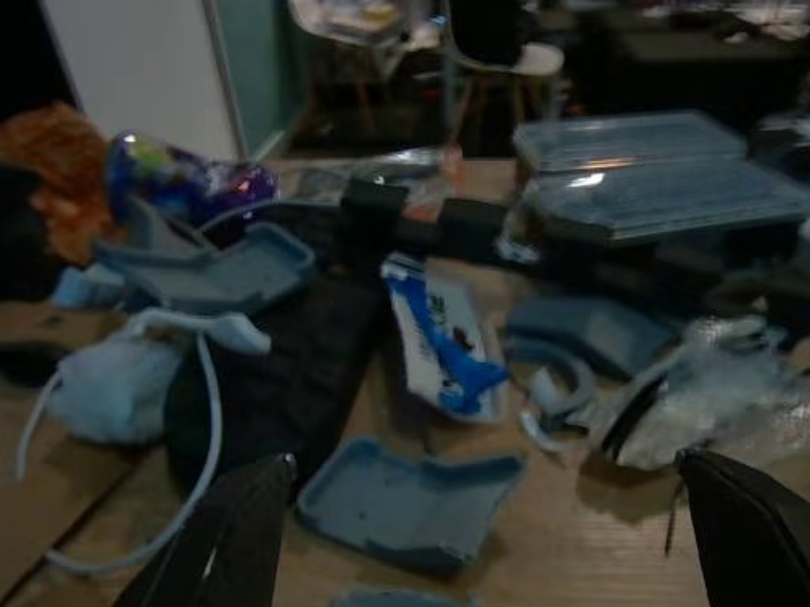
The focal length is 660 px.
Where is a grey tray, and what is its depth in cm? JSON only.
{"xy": [421, 516], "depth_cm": 24.8}
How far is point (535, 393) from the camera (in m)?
0.303
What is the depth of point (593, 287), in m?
0.341
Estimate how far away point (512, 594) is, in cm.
22.3
